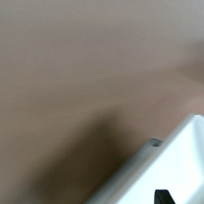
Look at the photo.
Distance from pixel 24,89 to pixel 74,202, in inches? Number only. -> 10.0
Which of these two is further from the camera: pixel 94,8, pixel 165,65? -> pixel 165,65
distance camera pixel 166,109
Give it in inches. Number only. -> 24.3
Pixel 34,68 vs pixel 74,202, which is nearer the lens? -> pixel 34,68
